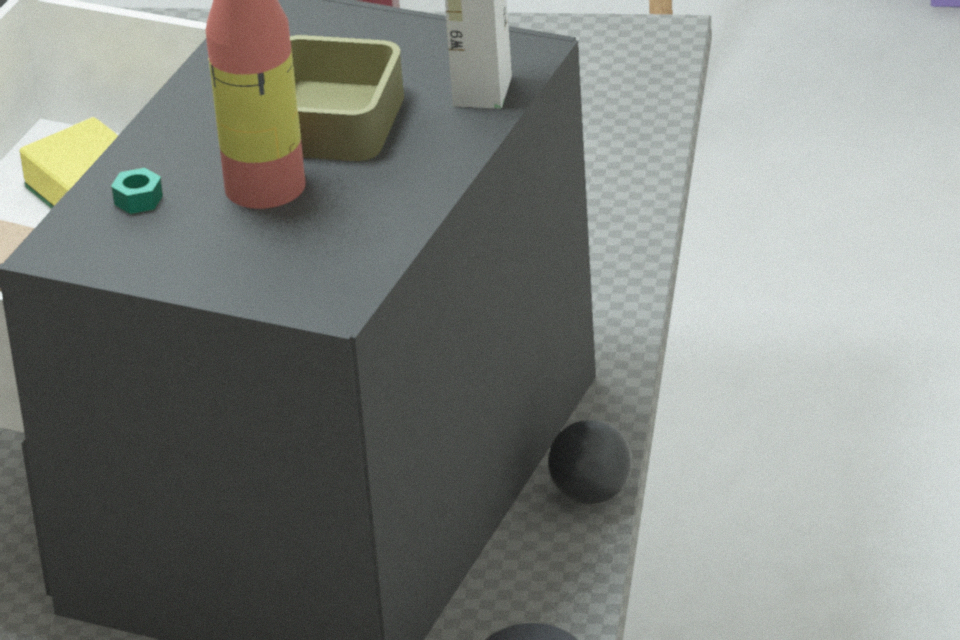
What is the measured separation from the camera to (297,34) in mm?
2885

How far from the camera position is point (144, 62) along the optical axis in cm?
302.0

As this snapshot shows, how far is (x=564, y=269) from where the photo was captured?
114.89 inches

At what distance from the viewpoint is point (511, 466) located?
2.888 m

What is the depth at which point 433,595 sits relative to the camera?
2779 mm

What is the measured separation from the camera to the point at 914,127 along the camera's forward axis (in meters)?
4.438

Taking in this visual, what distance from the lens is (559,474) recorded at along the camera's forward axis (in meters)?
2.870

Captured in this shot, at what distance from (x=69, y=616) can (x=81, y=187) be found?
0.343m

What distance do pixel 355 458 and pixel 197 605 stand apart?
22.9cm

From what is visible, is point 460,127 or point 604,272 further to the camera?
point 604,272

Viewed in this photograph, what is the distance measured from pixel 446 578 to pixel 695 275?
1.460 metres

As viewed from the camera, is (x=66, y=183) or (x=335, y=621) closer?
(x=335, y=621)

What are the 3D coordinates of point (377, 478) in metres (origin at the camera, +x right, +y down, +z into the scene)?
(-0.074, 0.114, 2.630)

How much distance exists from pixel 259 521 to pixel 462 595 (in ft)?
0.697

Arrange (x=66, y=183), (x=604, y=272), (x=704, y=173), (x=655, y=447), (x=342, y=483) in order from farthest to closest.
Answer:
(x=704, y=173) > (x=655, y=447) > (x=604, y=272) > (x=66, y=183) > (x=342, y=483)

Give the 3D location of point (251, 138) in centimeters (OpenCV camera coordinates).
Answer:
(-16.5, -13.1, 264.9)

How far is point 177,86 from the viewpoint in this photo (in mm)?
2832
